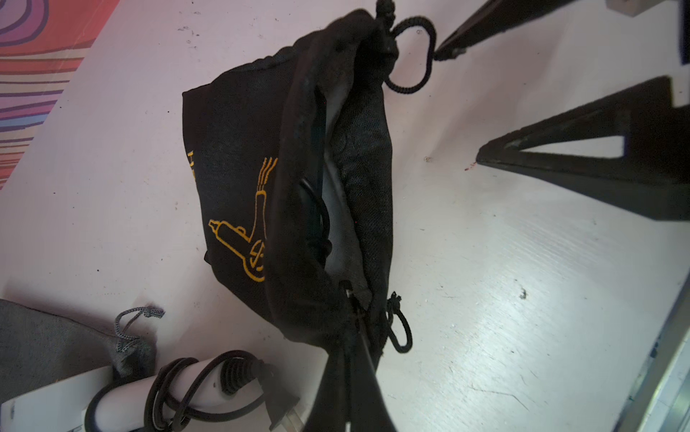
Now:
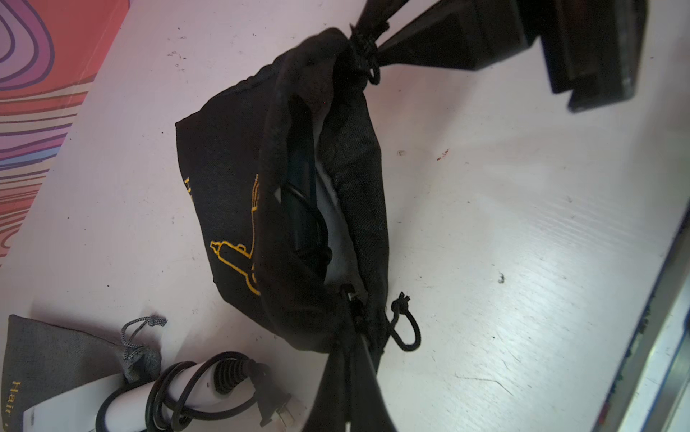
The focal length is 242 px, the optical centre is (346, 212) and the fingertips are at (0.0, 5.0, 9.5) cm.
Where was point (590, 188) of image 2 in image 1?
[616, 212]
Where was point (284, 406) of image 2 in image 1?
[292, 409]
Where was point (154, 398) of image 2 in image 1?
[154, 396]
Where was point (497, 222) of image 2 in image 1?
[521, 238]
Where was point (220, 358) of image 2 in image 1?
[226, 356]
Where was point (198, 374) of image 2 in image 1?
[204, 374]
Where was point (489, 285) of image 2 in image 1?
[511, 300]
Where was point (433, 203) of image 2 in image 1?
[458, 214]
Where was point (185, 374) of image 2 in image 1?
[188, 372]
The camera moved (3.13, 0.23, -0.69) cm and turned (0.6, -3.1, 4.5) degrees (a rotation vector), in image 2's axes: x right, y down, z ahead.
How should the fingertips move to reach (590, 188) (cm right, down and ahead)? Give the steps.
Same point in image 1: (616, 212)
Lens distortion: small
With the camera's turn undone = (616, 212) rotated by (-0.6, 3.1, -4.5) degrees = (646, 192)
Shift in x = 646 - 590 = 56 px
Pixels from centre = 646 - 346 = 300 px
Depth = (focal length * move right - pixels from centre * move ahead) / shift = (242 * 3.13 - 300 * (-0.69)) / 56 = (757.46 - (-207)) / 56 = 964.46 / 56 = 17.2 cm
Right of the camera = (x - centre x) * depth / focal length = (590 - 346) * 17.2 / 242 = 17.3 cm
Down from the camera = (y - centre y) * depth / focal length = (188 - 212) * 17.2 / 242 = -1.7 cm
From the fingertips = (right, down, depth) - fingertips = (17.3, -1.7, 17.2) - (0.0, 5.0, 9.5) = (17.3, -6.7, 7.7) cm
Between the fingers? no
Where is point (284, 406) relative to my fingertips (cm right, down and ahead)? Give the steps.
Same point in image 1: (292, 409)
Lens distortion: small
With the camera's turn undone = (292, 409) rotated by (-0.6, 3.1, -4.5) degrees = (321, 415)
Shift in x = 321 - 284 = 37 px
Pixels from centre = 321 - 346 = -25 px
Depth = (focal length * move right - pixels from centre * move ahead) / shift = (242 * 3.13 - (-25) * (-0.69)) / 37 = (757.46 - 17.25) / 37 = 740.21 / 37 = 20.0 cm
Right of the camera ≈ -5.2 cm
Down from the camera ≈ 15.1 cm
From the fingertips = (right, down, depth) - fingertips = (-5.2, 15.1, 20.0) - (0.0, 5.0, 9.5) = (-5.2, 10.1, 10.5) cm
Between the fingers? no
